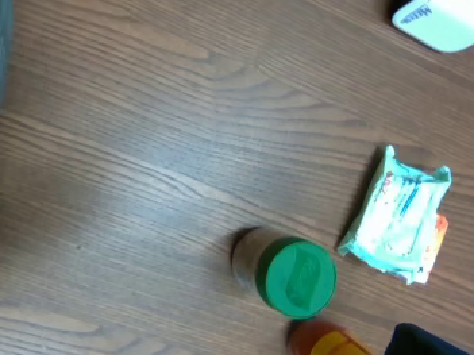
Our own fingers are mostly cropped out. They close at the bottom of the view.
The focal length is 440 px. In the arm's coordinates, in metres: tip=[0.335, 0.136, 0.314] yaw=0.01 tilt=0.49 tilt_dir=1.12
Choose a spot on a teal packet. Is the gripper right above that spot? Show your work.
Teal packet: at (393, 239)
Spot straight below the gripper: (93, 215)
Gap right in the picture ≈ 0.297 m
Gap up in the picture ≈ -0.025 m
Picture right, in the arm's axes = (cos(yaw), sin(yaw)) = (cos(0.01), sin(0.01)) = (1.000, 0.010)
Picture up, in the arm's axes = (-sin(yaw), cos(yaw)) = (-0.010, 1.000)
Move = gap right · picture right + gap up · picture up = 0.297 · (1.000, 0.010) + (-0.025) · (-0.010, 1.000) = (0.297, -0.022) m
Target = tip + move = (0.335, 0.136) + (0.297, -0.022) = (0.632, 0.114) m
Length of the move = √(0.297² + (-0.022)²) = 0.298 m
Lined up (within 0.02 m)? 0.298 ≥ 0.02, so no
